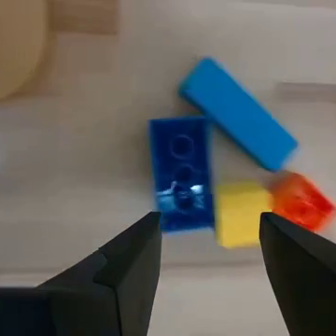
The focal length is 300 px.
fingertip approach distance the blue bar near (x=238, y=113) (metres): 0.08
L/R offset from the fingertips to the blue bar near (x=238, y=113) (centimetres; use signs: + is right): +2
